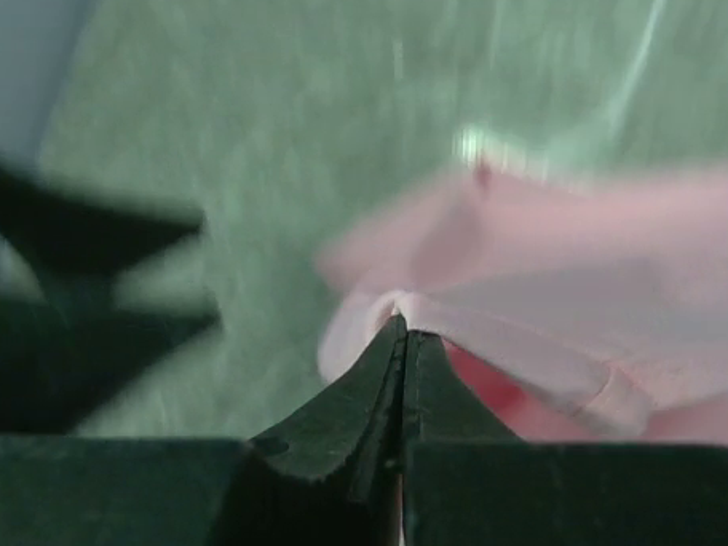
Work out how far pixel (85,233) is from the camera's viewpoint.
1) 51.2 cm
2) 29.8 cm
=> 2
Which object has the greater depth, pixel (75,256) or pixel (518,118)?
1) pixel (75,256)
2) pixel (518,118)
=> 2
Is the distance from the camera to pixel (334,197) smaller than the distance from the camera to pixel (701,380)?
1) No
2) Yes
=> 1
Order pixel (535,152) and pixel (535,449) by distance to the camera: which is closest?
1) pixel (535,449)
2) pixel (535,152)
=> 1
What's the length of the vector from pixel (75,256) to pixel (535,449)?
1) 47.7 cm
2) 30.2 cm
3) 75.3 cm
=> 2
